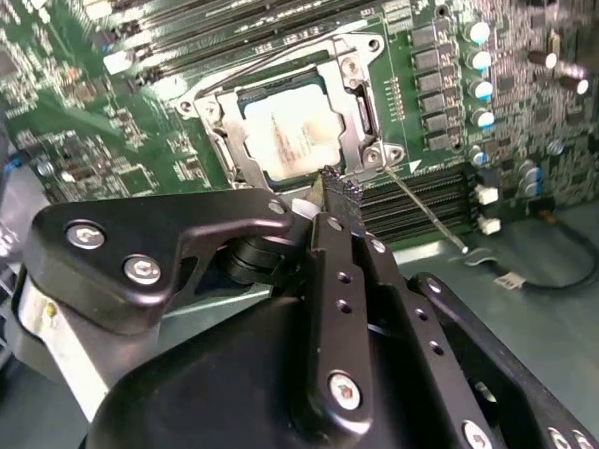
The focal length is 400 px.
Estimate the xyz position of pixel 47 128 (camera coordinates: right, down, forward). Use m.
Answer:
(-0.129, -0.049, 0.202)

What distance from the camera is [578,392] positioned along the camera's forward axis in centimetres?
14.9

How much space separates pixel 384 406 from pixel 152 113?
17.8 cm

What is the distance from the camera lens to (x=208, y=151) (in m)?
0.208

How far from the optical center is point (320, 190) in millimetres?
147

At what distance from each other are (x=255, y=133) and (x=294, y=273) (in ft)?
0.340

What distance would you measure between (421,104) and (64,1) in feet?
0.549

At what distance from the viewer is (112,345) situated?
0.223 feet

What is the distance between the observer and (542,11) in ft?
0.565

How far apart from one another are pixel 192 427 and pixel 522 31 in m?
0.204

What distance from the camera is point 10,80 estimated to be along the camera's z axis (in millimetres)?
189

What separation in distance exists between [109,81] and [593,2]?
0.726ft

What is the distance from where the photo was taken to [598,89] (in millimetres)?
189

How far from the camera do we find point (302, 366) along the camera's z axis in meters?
0.066

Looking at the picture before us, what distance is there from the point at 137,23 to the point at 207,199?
11.7 cm

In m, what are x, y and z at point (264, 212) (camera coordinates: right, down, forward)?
(-0.009, -0.003, 0.108)

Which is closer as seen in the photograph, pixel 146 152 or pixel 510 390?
pixel 510 390

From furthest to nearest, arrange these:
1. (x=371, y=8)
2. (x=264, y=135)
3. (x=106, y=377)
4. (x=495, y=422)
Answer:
(x=264, y=135) → (x=371, y=8) → (x=495, y=422) → (x=106, y=377)

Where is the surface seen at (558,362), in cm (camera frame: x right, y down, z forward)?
(10.6, 5.7, 16.1)

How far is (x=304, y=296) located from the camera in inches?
3.53

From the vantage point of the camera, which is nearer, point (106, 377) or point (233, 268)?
point (106, 377)

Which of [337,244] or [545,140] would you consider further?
[545,140]

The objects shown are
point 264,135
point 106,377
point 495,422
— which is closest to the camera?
point 106,377
